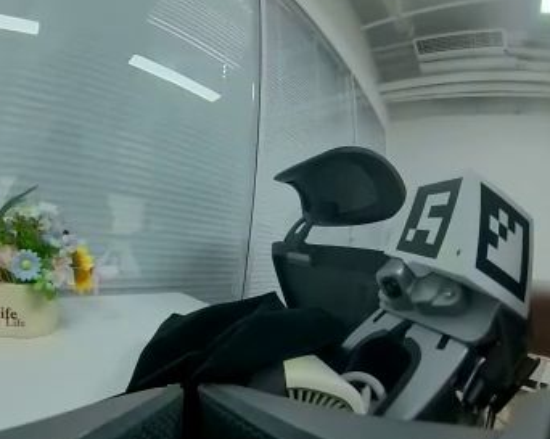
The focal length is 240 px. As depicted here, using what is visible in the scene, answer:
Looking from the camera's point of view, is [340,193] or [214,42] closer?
[340,193]

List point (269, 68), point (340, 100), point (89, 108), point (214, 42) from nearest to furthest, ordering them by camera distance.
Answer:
point (89, 108), point (214, 42), point (269, 68), point (340, 100)

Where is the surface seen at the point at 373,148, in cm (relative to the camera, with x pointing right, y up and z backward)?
(88.5, 62.3, -224.1)

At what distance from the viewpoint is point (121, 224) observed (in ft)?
1.656

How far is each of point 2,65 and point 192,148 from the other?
1.735 feet

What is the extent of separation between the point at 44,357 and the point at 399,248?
1.221 ft

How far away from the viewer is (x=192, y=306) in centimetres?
51.7

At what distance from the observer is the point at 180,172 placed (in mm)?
648

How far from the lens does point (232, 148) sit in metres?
0.813

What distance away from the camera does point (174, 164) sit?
2.073 ft

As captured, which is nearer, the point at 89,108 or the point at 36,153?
the point at 36,153

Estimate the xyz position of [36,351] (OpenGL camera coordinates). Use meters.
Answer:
(-0.272, -0.154, -0.164)

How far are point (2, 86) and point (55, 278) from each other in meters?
0.469

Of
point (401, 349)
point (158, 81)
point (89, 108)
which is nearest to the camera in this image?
point (401, 349)

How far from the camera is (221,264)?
2.548ft

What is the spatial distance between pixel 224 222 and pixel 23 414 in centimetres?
71.9

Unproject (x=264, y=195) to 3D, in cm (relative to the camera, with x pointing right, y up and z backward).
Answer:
(-3.7, 9.0, -93.2)

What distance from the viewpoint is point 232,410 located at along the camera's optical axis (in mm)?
71

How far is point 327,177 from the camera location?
55.5 cm

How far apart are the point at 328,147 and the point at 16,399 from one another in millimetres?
1553

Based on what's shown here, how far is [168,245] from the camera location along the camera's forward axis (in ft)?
2.014

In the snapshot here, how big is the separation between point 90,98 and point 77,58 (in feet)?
0.366

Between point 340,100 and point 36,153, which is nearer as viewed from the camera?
point 36,153
